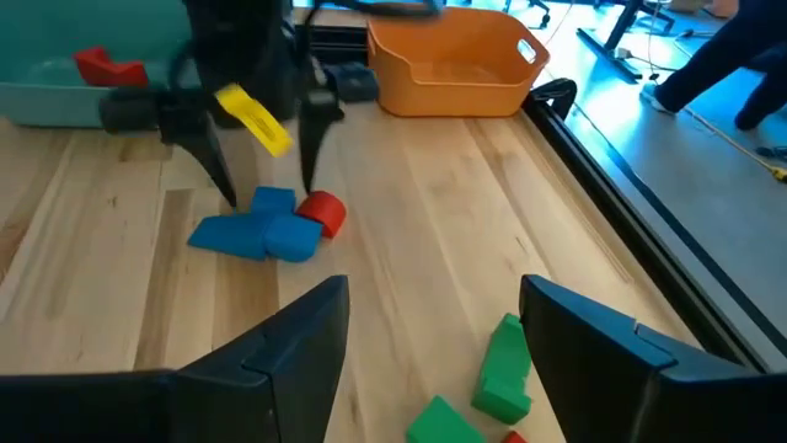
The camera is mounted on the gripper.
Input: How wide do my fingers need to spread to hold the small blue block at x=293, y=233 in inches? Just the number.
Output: 1.5
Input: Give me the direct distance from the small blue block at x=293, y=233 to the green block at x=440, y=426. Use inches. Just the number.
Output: 6.6
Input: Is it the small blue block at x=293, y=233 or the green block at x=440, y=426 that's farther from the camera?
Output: small blue block
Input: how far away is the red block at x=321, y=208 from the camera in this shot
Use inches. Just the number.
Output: 12.7
